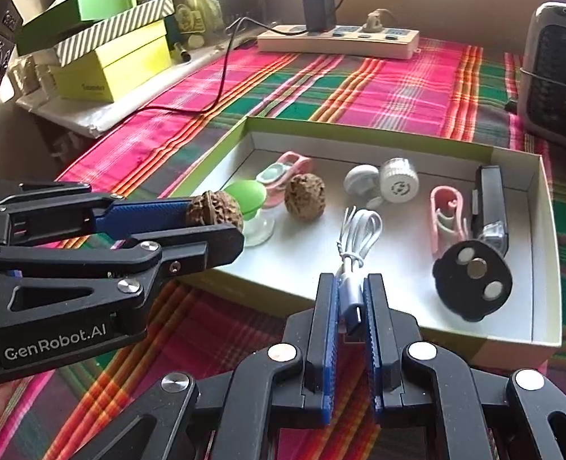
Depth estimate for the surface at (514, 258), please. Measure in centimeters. That's 18.1 centimetres.
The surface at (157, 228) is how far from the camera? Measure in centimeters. 16.6 centimetres.
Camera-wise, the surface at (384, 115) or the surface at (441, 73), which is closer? The surface at (384, 115), I think.
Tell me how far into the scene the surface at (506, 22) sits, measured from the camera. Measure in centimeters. Depth: 41.5 centimetres.
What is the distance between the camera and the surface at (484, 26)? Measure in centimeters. Estimated at 44.6 centimetres.
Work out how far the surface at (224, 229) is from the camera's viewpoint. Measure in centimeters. 14.7 centimetres from the camera.
